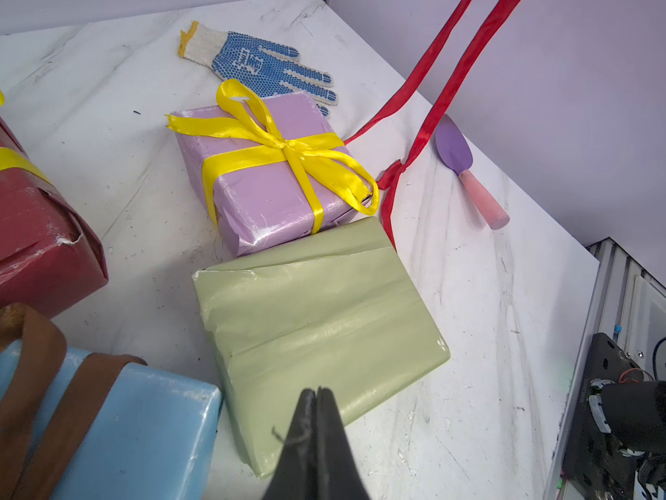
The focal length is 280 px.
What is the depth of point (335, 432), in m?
0.073
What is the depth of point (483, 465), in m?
0.267
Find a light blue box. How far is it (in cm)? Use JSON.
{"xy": [144, 453], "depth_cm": 13.9}
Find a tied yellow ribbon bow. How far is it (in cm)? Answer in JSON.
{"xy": [311, 159], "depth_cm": 25.3}
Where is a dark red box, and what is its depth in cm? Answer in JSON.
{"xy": [19, 244], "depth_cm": 16.4}
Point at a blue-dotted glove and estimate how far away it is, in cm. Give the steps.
Pixel: (242, 57)
Edge pixels: (180, 45), (328, 86)
Span in pixels = sqrt((328 - 180)^2 + (86 - 45)^2) = 154 px
True span: about 20.8 cm
Depth = focal length * true span / span in pixels = 280 * 20.8 / 154 = 37.8 cm
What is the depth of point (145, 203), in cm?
27.6
